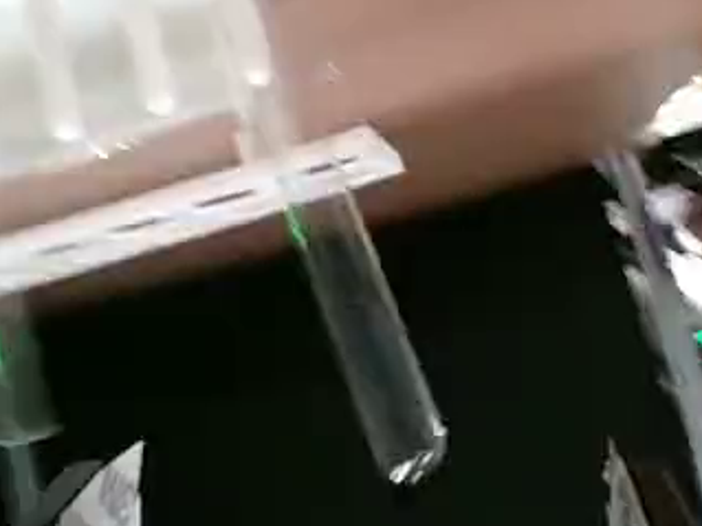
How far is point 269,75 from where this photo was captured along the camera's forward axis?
0.734 feet

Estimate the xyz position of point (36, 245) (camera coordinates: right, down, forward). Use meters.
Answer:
(-0.092, -0.006, 0.260)

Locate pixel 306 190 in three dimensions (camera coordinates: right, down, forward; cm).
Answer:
(-1.3, -2.3, 27.0)

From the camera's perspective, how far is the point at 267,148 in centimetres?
23.4

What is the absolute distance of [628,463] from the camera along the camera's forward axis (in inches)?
5.32

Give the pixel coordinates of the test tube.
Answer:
(366, 329)

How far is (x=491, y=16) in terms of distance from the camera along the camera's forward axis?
0.499 m

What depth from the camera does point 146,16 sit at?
0.796 feet

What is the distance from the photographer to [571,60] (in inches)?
27.76

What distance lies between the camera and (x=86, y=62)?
0.261 m

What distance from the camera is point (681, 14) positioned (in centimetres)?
61.1
